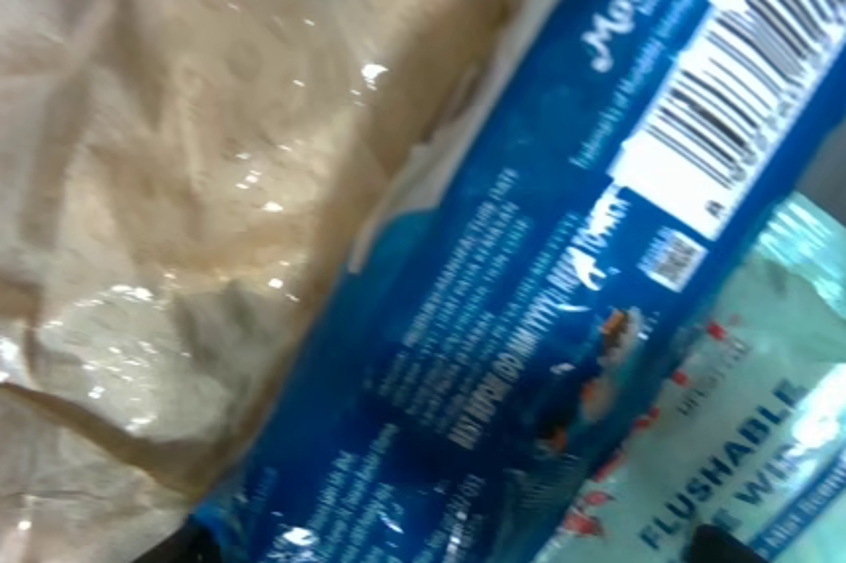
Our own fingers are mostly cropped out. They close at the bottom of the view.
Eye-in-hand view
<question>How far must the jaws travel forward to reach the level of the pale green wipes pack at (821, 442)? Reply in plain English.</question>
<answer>Only counting the approach direction, the pale green wipes pack at (821, 442) is forward of the fingertip plane by 0.5 centimeters.</answer>
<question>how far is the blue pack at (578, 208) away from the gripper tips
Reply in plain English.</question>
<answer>The distance from the fingertips to the blue pack at (578, 208) is 5.5 centimeters.</answer>
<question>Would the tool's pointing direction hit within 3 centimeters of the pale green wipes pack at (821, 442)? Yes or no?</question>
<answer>No</answer>
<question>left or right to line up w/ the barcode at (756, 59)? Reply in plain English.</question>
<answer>Compared with the jaws, the barcode at (756, 59) is off to the right.</answer>
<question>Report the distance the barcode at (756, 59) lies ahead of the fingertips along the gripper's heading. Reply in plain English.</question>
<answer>Measured along the approach axis, the fingertips are short of the barcode at (756, 59) by 1.0 centimeters.</answer>
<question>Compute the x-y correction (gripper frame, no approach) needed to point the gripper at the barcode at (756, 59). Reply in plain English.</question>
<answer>In the end effector's frame, pointing the fingers straight at the barcode at (756, 59) calls for a shift of 3.8 centimeters to the right and 6.9 centimeters up.</answer>
